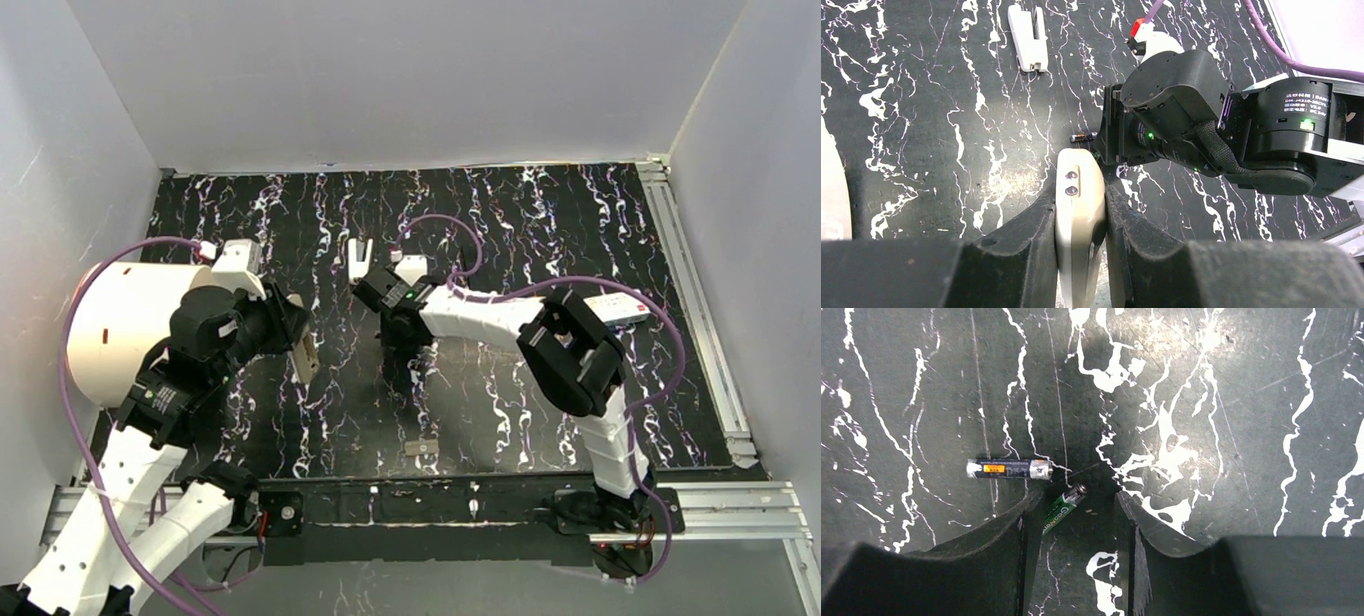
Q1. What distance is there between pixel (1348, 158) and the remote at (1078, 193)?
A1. 17.7 centimetres

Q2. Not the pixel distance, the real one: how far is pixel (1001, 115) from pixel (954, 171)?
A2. 9.9 centimetres

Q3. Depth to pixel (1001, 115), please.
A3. 39.3 centimetres

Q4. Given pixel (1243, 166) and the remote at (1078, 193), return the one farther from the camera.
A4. Pixel (1243, 166)

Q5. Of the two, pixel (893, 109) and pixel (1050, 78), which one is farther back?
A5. Pixel (1050, 78)

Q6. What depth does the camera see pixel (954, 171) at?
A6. 35.4 centimetres

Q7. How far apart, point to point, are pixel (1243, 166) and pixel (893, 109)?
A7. 39.6 centimetres

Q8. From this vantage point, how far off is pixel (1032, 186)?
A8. 38.3 centimetres

